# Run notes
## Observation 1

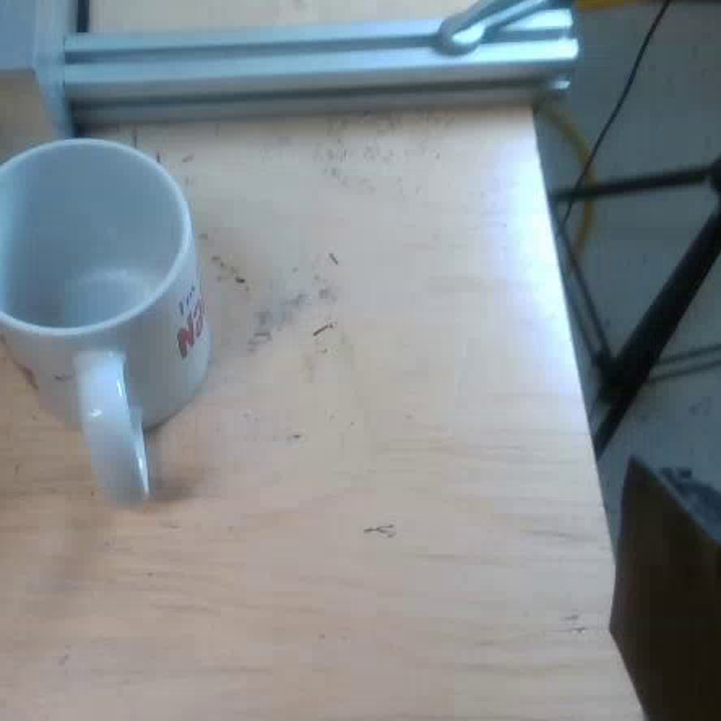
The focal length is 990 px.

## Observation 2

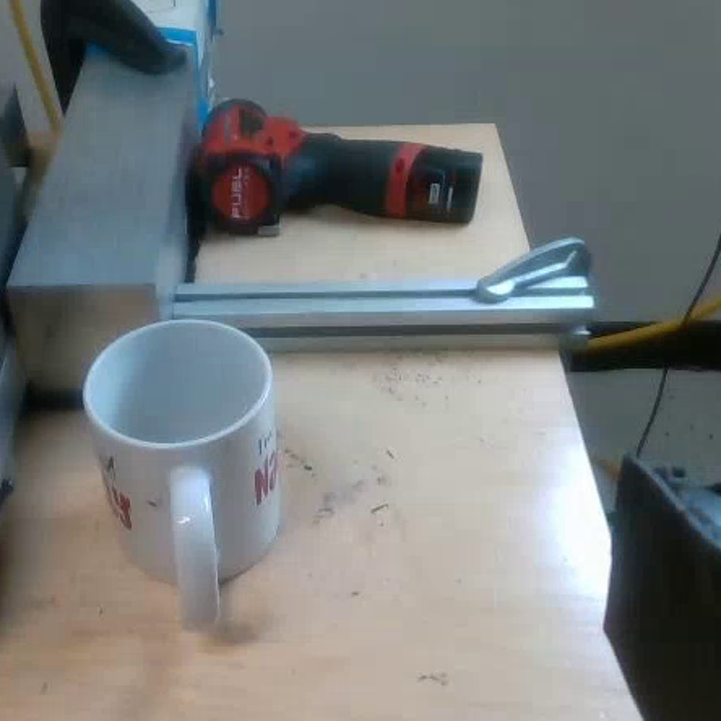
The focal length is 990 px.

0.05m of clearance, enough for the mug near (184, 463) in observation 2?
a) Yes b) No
b)
